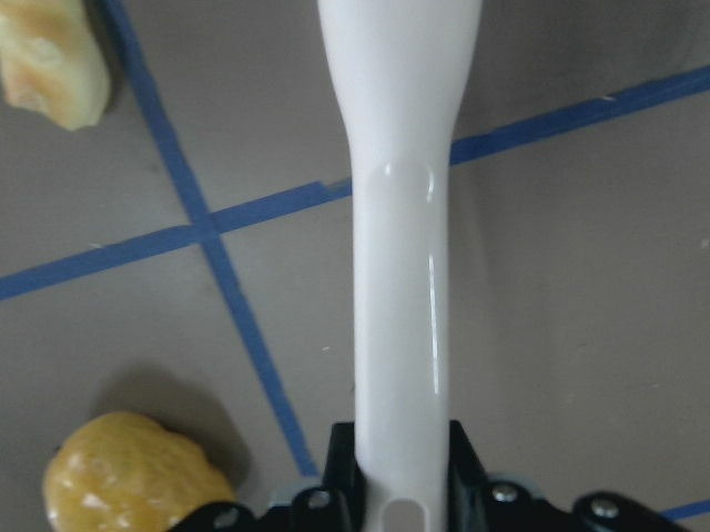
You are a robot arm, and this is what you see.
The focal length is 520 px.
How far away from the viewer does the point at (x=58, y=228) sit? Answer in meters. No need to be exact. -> 0.22 meters
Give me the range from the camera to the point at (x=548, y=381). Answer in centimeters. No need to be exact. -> 26 centimeters
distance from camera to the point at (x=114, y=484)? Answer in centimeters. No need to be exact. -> 21 centimeters
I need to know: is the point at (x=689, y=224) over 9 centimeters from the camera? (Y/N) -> Y
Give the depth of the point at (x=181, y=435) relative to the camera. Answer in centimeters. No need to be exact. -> 26 centimeters
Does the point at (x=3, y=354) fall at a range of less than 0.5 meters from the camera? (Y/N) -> Y
